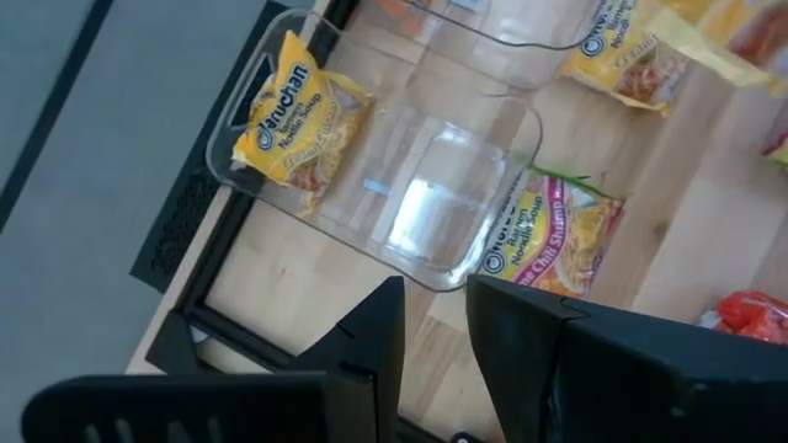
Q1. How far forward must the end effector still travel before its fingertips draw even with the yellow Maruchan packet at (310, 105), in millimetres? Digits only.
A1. 284

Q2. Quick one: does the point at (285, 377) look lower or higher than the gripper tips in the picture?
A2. lower

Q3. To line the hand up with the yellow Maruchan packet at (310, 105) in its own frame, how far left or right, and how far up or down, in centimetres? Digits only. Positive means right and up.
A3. -9.1, 3.4

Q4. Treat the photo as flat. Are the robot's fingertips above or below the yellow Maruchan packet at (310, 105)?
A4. below

